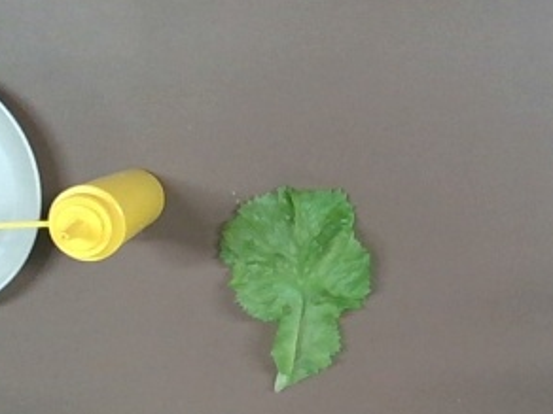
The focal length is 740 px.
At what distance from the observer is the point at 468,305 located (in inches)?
23.40

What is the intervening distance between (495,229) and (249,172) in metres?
0.20

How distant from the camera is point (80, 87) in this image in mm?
589

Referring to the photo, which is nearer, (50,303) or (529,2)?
(529,2)

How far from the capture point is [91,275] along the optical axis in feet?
1.99

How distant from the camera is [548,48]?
56.6 centimetres

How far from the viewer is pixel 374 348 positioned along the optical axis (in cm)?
60.3

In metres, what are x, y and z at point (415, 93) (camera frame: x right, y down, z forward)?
(0.109, -0.087, 0.576)

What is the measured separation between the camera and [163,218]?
0.60m

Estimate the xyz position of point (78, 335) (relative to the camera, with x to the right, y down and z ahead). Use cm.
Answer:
(-16.5, 10.9, 61.4)

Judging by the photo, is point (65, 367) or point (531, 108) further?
point (65, 367)

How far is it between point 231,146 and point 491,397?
30.2 centimetres

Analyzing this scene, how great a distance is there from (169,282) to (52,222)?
6.89 inches

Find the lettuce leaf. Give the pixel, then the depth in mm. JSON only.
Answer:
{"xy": [300, 267], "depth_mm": 580}

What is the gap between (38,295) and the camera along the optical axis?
0.61m

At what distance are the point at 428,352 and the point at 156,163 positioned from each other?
27.2cm

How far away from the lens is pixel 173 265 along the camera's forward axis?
60.3cm
